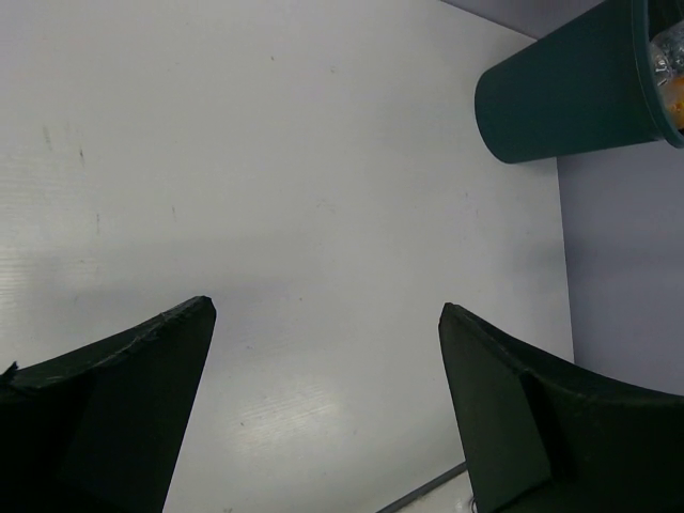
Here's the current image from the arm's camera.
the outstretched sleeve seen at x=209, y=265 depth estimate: Not found.
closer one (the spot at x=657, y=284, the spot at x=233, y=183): The spot at x=233, y=183.
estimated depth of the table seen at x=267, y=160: 17.6 inches.
